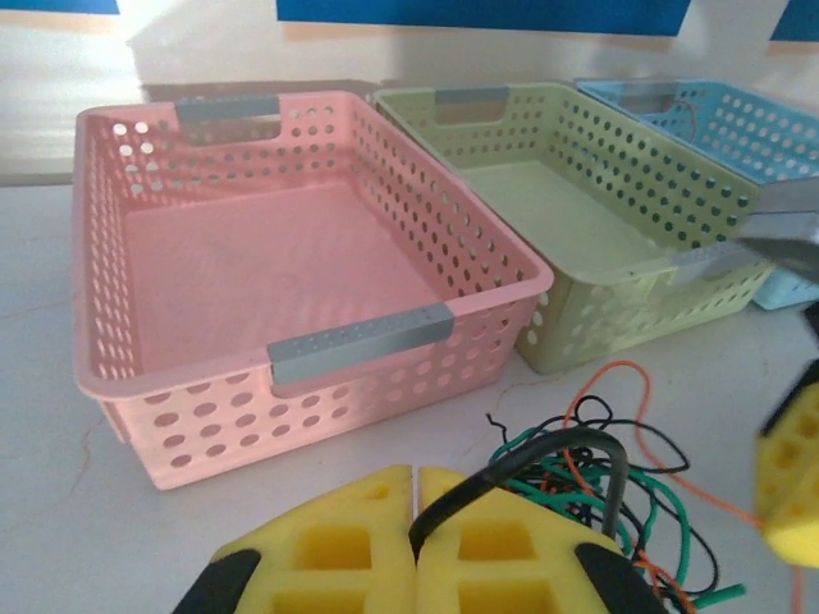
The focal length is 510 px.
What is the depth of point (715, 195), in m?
0.380
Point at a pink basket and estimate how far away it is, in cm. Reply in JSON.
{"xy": [256, 256], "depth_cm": 37.2}
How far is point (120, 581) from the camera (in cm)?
20.2
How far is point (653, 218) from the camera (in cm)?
43.5
